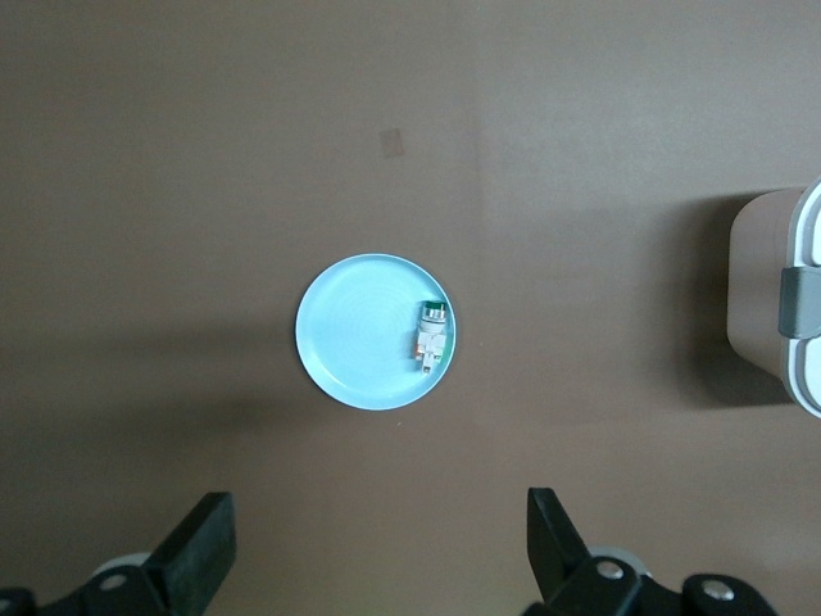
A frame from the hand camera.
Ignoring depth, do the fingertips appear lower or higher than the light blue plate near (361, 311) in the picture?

In the picture, the fingertips appear lower than the light blue plate near (361, 311).

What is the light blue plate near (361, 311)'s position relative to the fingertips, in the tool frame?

Approximately 53 millimetres left, 28 millimetres up and 423 millimetres forward.

